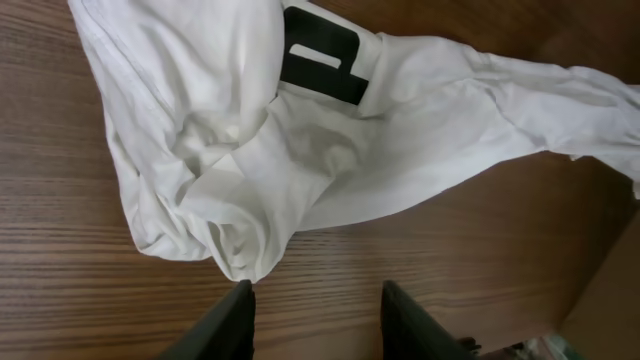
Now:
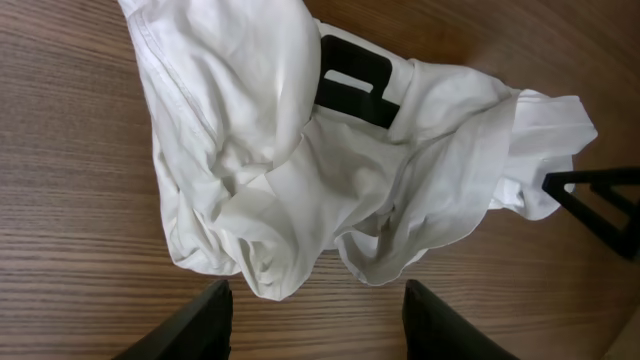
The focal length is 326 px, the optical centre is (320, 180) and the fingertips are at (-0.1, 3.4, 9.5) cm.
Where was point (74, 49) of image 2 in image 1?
[5, 18]
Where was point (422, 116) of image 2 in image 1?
[394, 90]
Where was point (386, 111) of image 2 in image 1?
[355, 87]
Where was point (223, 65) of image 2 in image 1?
[177, 37]
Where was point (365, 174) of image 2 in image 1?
[337, 151]
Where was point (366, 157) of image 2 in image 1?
[337, 133]
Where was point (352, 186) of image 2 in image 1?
[324, 163]
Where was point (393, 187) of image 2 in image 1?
[366, 163]
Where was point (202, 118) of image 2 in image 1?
[157, 95]
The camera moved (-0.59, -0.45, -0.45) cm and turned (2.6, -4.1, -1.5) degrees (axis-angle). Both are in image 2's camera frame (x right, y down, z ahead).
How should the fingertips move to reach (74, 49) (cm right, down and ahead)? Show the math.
Same point in image 1: (5, 18)
Lens distortion: small, but the point shifts too little to triangulate reliably
Depth: about 18.6 cm
Right of the camera: about -14.3 cm
Down from the camera: about -7.6 cm
From the fingertips = (right, down, depth) - fingertips = (-14.3, -7.6, 18.6) - (-0.1, 3.4, 9.5) = (-14.2, -11.0, 9.1) cm
Would closing now pinch that exact spot? no
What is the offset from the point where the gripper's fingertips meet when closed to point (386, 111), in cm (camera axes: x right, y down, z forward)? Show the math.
Same point in image 1: (355, 87)
Lens distortion: small
Without the rotation = (355, 87) rotated by (-2.6, 4.1, 1.5) degrees = (381, 103)
Disparity in y = 103 - 111 = -8 px, too small to triangulate
Depth: about 25.3 cm
Right of the camera = (x - centre x) * depth / focal length = (386 - 320) * 25.3 / 326 = 5.1 cm
Down from the camera = (y - centre y) * depth / focal length = (111 - 180) * 25.3 / 326 = -5.4 cm
From the fingertips = (right, down, depth) - fingertips = (5.1, -5.4, 25.3) - (-0.1, 3.4, 9.5) = (5.2, -8.8, 15.8) cm
Would closing now pinch that exact spot? no
